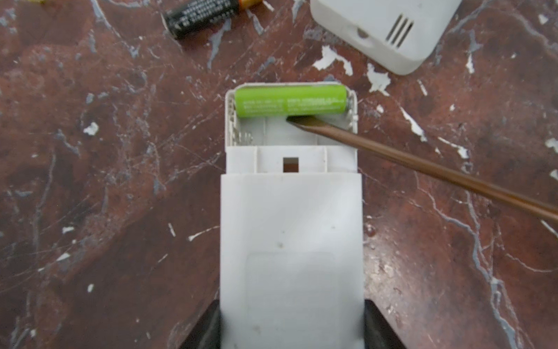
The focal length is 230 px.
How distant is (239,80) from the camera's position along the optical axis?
0.347 feet

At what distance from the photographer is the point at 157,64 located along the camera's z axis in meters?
0.11

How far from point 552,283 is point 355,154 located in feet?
0.34

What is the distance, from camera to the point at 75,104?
111mm

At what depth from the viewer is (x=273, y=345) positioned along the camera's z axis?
8.0 cm

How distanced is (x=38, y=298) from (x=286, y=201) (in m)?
0.12

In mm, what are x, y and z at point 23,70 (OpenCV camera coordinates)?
(-112, -43, 113)

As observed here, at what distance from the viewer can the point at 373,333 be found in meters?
0.07

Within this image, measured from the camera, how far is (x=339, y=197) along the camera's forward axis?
8.5cm

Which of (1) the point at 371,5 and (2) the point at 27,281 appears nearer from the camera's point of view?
(1) the point at 371,5

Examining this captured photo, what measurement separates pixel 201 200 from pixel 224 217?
0.02m

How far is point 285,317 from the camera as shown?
0.08 meters

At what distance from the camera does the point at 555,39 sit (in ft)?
0.32

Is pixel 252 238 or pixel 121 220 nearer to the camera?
pixel 252 238

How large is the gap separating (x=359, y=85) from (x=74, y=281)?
148 millimetres

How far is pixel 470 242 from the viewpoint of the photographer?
3.76 inches

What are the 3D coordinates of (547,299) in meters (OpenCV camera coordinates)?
(0.117, 0.051, 0.092)

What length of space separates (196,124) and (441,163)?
0.11 meters

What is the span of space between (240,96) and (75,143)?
78mm

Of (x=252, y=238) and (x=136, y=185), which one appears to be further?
(x=136, y=185)

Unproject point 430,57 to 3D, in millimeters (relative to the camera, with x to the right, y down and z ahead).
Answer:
(67, -48, 100)
